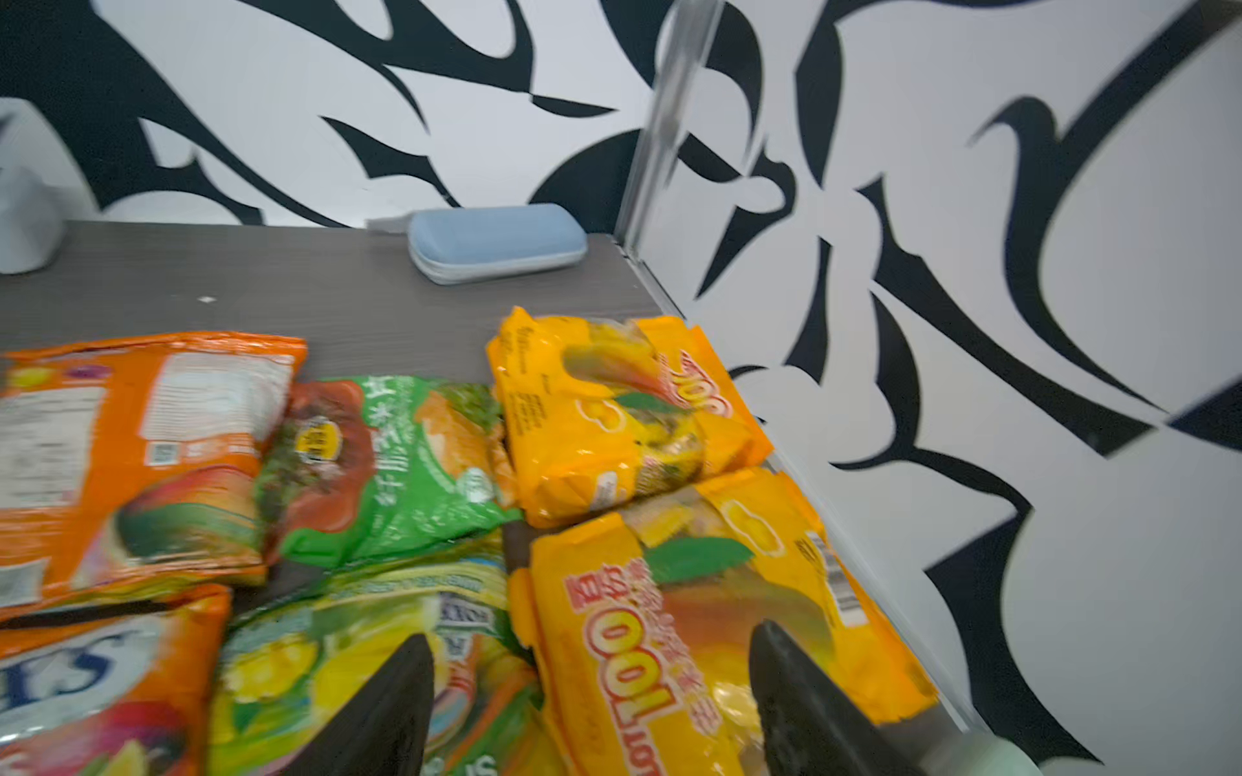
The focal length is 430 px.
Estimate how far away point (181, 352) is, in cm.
26.0
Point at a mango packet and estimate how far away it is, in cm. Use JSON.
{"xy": [644, 593], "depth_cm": 20.4}
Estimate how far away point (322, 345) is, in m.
0.328
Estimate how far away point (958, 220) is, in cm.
27.7
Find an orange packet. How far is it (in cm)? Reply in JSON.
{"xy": [140, 421], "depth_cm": 22.5}
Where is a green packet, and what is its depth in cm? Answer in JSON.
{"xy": [385, 475], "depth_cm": 24.2}
